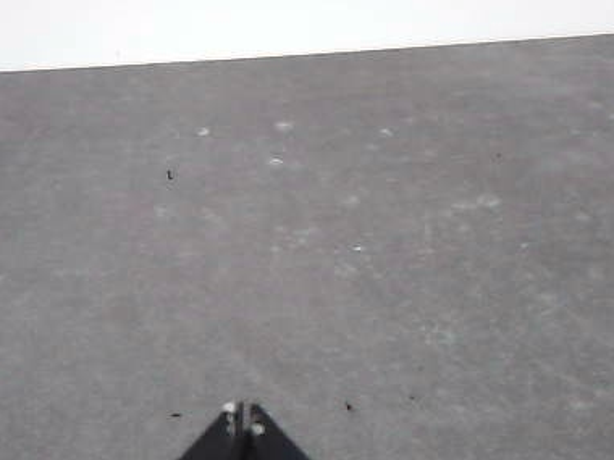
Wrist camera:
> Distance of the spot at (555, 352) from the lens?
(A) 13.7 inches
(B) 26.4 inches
A
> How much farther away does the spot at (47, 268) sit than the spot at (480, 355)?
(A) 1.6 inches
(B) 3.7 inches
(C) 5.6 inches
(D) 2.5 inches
D
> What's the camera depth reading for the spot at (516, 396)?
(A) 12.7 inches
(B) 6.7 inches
A
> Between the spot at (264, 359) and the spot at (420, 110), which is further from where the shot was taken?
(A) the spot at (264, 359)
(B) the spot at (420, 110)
B
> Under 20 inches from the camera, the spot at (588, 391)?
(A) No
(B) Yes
B
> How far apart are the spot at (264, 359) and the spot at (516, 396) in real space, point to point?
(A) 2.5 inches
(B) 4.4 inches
B
